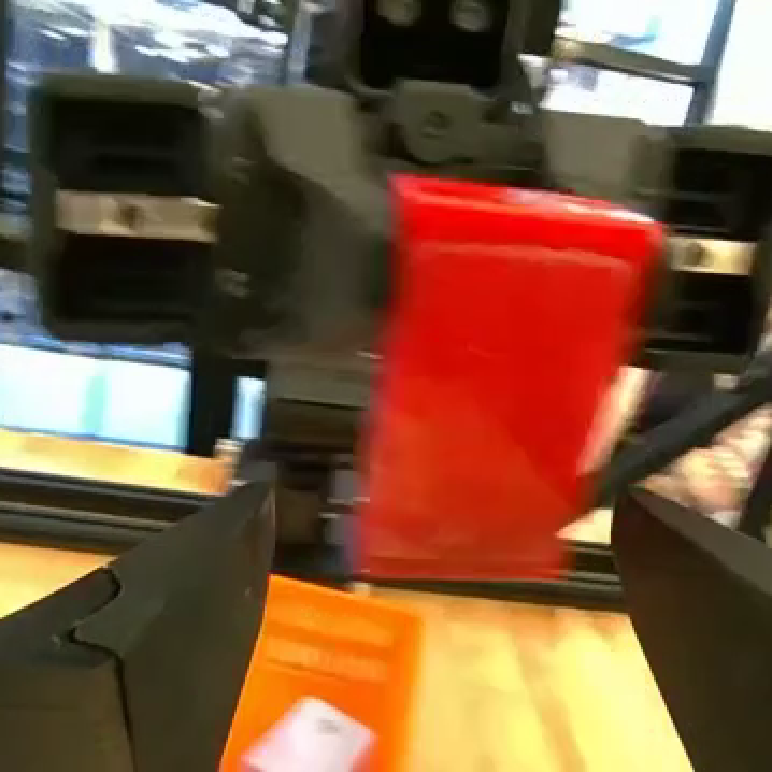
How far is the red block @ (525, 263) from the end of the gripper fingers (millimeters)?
41 millimeters.

